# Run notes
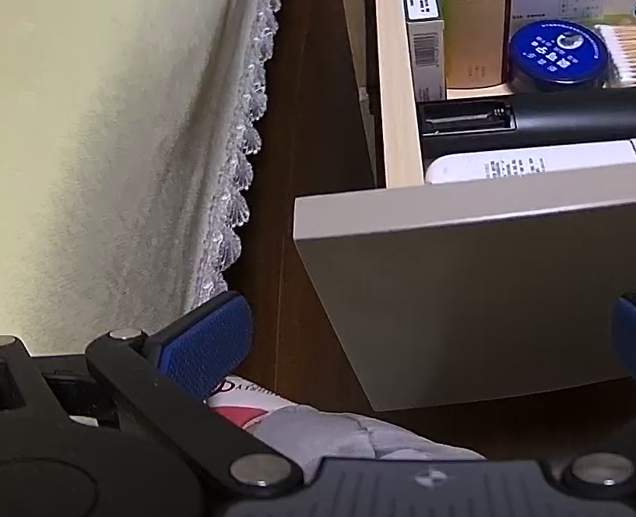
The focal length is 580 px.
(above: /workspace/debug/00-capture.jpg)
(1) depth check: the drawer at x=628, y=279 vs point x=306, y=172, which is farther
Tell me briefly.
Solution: Point x=306, y=172 lies farther out.
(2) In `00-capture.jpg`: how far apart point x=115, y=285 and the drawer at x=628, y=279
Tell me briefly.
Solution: About 27 cm apart.
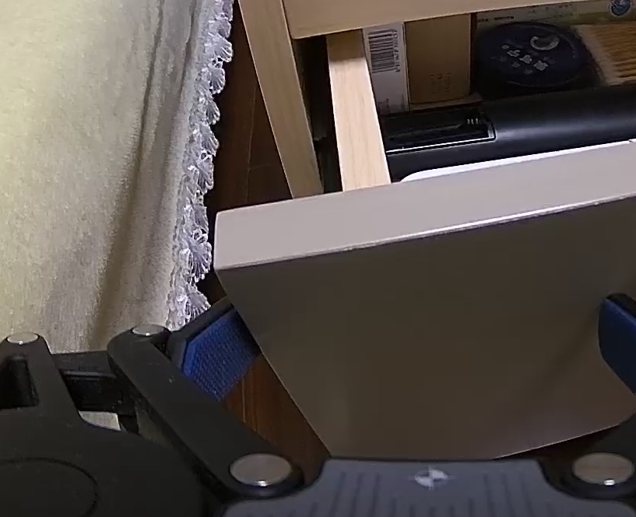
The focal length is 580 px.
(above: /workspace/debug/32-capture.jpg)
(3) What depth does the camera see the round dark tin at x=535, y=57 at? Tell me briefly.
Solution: 29 cm, roughly.
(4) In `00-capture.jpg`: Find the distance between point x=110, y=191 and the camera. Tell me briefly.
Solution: The camera is 34 cm from point x=110, y=191.
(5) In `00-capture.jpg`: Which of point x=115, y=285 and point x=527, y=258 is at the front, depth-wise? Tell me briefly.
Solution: Point x=527, y=258 is closer.
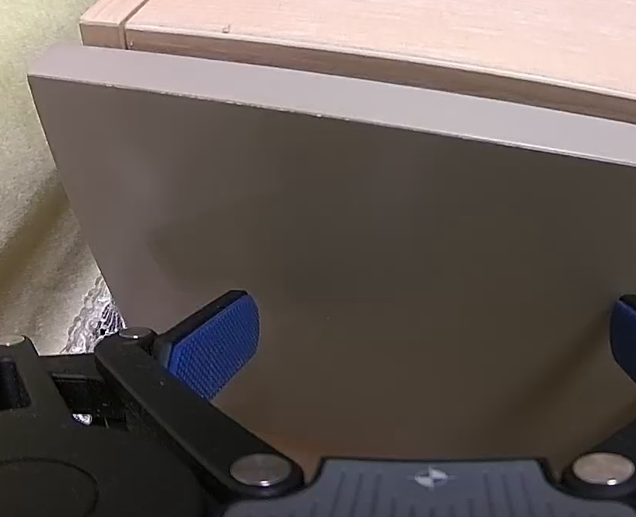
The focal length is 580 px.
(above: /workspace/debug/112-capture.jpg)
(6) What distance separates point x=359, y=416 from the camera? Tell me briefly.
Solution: Roughly 20 cm.
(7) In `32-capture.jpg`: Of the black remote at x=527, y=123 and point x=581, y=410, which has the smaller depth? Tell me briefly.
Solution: Point x=581, y=410 sits closer.
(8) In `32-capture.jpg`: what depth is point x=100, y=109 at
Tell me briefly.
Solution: Point x=100, y=109 sits about 37 cm away.
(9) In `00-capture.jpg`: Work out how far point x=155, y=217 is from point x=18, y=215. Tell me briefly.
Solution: 10 cm
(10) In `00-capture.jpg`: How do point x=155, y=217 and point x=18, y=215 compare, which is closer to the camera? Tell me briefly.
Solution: Point x=18, y=215 is the nearer one.
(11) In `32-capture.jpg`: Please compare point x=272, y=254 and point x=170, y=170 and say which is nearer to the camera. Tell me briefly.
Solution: Point x=272, y=254 is the nearer one.
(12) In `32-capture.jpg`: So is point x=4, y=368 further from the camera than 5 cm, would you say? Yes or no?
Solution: Yes
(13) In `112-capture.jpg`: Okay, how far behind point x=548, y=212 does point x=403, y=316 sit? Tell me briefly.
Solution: Depth difference is 4 cm.
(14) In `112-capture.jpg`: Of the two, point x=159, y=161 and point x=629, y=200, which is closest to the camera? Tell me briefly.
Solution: Point x=629, y=200 is in front.
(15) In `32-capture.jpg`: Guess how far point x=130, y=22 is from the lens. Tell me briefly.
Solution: Estimated at 44 cm.
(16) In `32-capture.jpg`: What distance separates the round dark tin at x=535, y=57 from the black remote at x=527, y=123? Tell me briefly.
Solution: It comes to 7 cm.
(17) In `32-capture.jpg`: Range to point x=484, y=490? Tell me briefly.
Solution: That's 6 cm.
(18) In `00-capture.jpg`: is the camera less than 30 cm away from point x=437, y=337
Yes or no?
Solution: Yes
